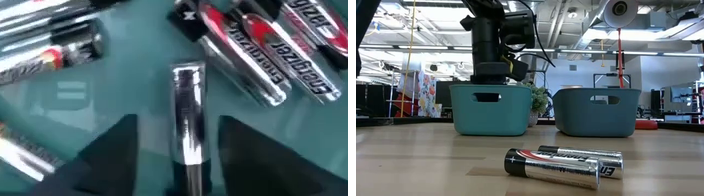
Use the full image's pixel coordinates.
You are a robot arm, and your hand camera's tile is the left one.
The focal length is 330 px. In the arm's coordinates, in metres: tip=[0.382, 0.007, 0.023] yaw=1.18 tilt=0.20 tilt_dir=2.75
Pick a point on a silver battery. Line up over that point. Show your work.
Silver battery: at (189, 117)
Spot straight below the gripper: (179, 126)
Error right in the picture ≈ 0.003 m
Error up in the picture ≈ 0.003 m
Picture right, in the arm's axes = (cos(yaw), sin(yaw)) = (cos(1.18), sin(1.18)) = (0.381, 0.925)
Picture up, in the arm's axes = (-sin(yaw), cos(yaw)) = (-0.925, 0.381)
Move = error right * picture right + error up * picture up = 0.003 * (0.381, 0.925) + 0.003 * (-0.925, 0.381) = (-0.002, 0.004) m
Goal = tip + move = (0.382, 0.007) + (-0.002, 0.004) = (0.380, 0.011) m
Length of the move = sqrt((-0.002)^2 + 0.004^2) = 0.004 m
Lined up before the move (within 0.02 m)? 0.004 < 0.02, so yes
